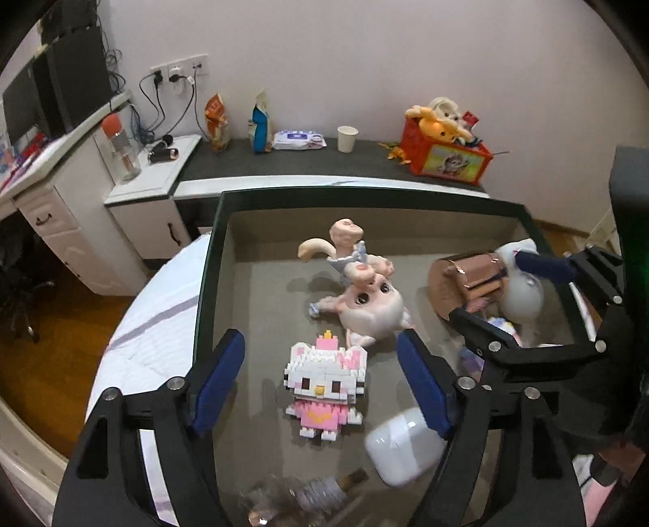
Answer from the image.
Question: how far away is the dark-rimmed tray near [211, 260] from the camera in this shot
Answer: 13.1 centimetres

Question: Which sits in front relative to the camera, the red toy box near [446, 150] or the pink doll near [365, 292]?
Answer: the pink doll

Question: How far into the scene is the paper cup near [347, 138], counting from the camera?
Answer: 82.1 centimetres

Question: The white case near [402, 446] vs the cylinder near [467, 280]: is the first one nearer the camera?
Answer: yes

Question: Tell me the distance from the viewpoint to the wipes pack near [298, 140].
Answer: 84.6 centimetres

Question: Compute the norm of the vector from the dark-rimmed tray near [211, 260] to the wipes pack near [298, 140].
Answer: 85.2 centimetres

